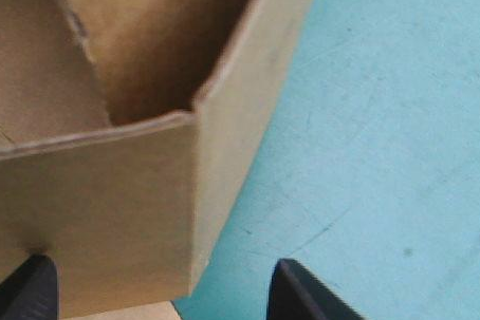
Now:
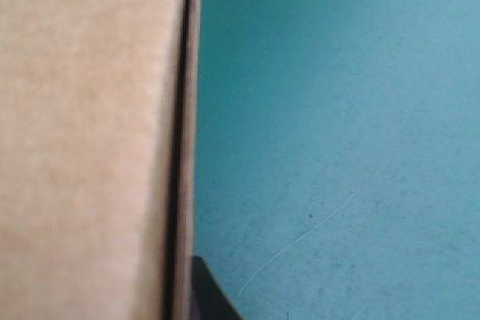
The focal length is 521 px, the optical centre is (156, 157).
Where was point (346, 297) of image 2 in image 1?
[367, 104]
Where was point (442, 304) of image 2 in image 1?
[454, 121]
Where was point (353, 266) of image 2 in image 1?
[380, 79]
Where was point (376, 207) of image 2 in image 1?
[414, 29]
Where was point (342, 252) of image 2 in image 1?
[372, 66]
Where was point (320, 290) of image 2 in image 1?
[345, 96]
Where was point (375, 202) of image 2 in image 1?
[415, 24]
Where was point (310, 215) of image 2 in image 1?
[349, 29]
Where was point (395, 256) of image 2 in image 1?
[422, 74]
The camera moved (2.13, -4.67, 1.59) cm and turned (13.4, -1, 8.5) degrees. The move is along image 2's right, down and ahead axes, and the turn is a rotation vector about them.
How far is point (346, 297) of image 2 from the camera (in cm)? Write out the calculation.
In image 1: (367, 104)
Lens distortion: small
Corrected for the turn = (367, 104) rotated by (-13.4, 1, -8.5) degrees = (376, 194)
Disparity in y = 194 - 297 = -103 px
Pixels from centre = 194 - 157 = 37 px
Depth = (focal length · move down - pixels from centre · move ahead) / disparity = (521 · (-4.67) - 37 · 1.59) / (-103) = (-2433.07 - 58.83) / (-103) = -2491.9 / (-103) = 24.2 cm
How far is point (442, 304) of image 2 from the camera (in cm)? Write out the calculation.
In image 1: (454, 121)
Lens distortion: small
Corrected for the turn = (454, 121) rotated by (-13.4, 1, -8.5) degrees = (467, 198)
Disparity in y = 198 - 304 = -106 px
Pixels from centre = 198 - 157 = 41 px
Depth = (focal length · move down - pixels from centre · move ahead) / disparity = (521 · (-4.67) - 41 · 1.59) / (-106) = (-2433.07 - 65.19) / (-106) = -2498.26 / (-106) = 23.6 cm
